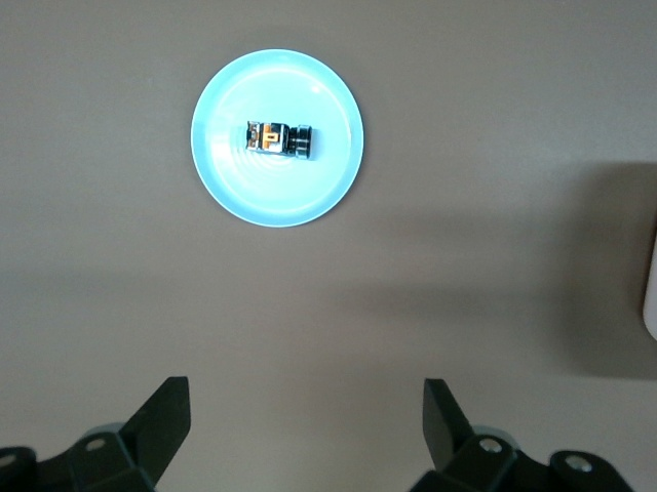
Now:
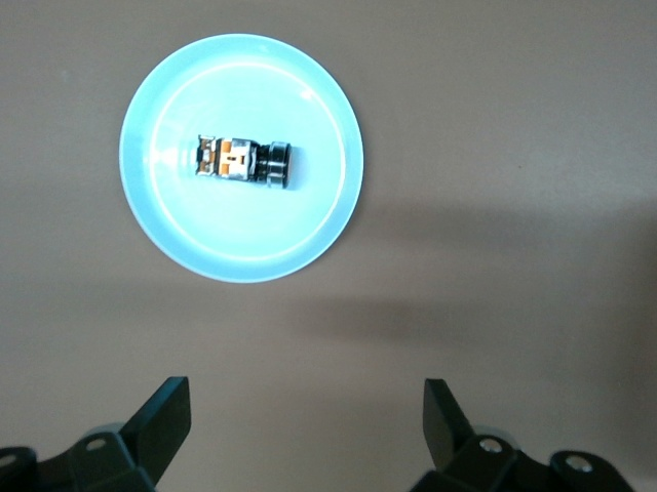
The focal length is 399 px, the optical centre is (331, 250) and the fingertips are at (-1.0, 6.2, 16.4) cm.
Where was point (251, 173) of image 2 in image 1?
[285, 147]
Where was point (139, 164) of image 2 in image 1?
[203, 144]
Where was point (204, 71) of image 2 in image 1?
[249, 76]
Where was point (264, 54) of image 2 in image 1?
[290, 63]
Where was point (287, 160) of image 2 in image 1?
[310, 138]
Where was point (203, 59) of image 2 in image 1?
[246, 68]
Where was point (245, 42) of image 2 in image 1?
[277, 55]
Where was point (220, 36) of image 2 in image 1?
[260, 51]
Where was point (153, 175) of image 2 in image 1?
[212, 152]
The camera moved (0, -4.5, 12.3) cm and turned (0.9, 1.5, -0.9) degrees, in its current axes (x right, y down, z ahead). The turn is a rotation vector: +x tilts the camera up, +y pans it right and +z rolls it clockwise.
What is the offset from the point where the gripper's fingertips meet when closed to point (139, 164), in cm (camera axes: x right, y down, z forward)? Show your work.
Match in image 1: (203, 144)
Lens distortion: small
Corrected for the turn = (203, 144) rotated by (-0.9, -1.5, 0.9) degrees = (194, 148)
Disparity in x = 194 - 139 = 55 px
Pixels from centre = 194 - 331 = -137 px
Depth = (focal length * move right - pixels from centre * move ahead) / disparity = (399 * 0 - (-137) * 12.3) / 55 = (0 - (-1685.1)) / 55 = 1685.1 / 55 = 30.6 cm
Right of the camera ≈ -14.9 cm
Down from the camera ≈ -6.7 cm
Offset = (right, down, depth) - fingertips = (-14.9, -6.7, 30.6) - (-1.0, 6.2, 16.4) = (-13.9, -12.9, 14.2) cm
Between the fingers? no
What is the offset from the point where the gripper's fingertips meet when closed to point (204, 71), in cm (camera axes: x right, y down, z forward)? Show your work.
Match in image 1: (249, 76)
Lens distortion: small
Corrected for the turn = (249, 76) rotated by (-0.9, -1.5, 0.9) degrees = (241, 81)
Disparity in x = 241 - 204 = 37 px
Pixels from centre = 241 - 331 = -90 px
Depth = (focal length * move right - pixels from centre * move ahead) / disparity = (399 * 0 - (-90) * 12.3) / 37 = (0 - (-1107)) / 37 = 1107 / 37 = 29.9 cm
Right of the camera = (x - centre x) * depth / focal length = (204 - 331) * 29.9 / 399 = -9.5 cm
Down from the camera = (y - centre y) * depth / focal length = (71 - 250) * 29.9 / 399 = -13.4 cm
Offset = (right, down, depth) - fingertips = (-9.5, -13.4, 29.9) - (-1.0, 6.2, 16.4) = (-8.5, -19.6, 13.5) cm
Between the fingers? no
